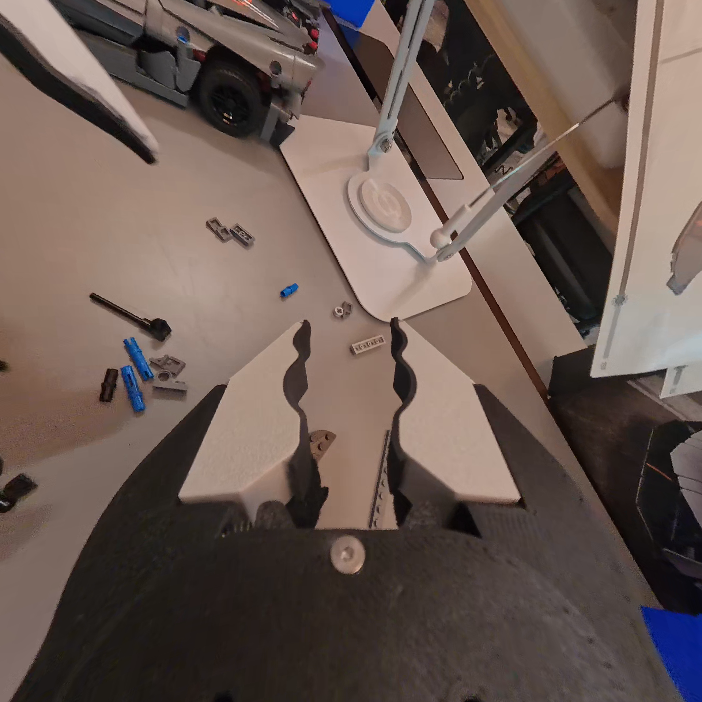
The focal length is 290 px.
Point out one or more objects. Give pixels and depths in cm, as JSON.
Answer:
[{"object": "grey table", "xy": [114, 235], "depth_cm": 17.4}]

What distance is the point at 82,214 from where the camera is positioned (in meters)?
0.169

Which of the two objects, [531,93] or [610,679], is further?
[531,93]

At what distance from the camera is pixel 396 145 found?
355 mm

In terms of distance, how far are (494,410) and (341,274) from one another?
0.191 metres

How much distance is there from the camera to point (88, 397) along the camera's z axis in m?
0.143

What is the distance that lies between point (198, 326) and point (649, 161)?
22.4cm

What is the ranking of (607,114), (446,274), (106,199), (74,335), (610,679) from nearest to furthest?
(610,679)
(607,114)
(74,335)
(106,199)
(446,274)

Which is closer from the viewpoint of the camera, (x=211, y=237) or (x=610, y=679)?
(x=610, y=679)

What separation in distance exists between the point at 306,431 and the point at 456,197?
16.52 inches

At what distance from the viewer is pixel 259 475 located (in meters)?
0.065

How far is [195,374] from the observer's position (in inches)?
6.65

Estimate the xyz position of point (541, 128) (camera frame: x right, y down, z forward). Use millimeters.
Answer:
(98, -114, 151)

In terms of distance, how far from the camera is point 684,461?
10.11 inches

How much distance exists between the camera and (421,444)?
0.240 feet

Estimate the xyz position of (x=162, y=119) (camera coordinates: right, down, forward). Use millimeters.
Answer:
(-138, -170, 216)

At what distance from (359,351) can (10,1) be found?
0.638 ft

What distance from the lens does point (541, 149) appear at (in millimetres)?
168
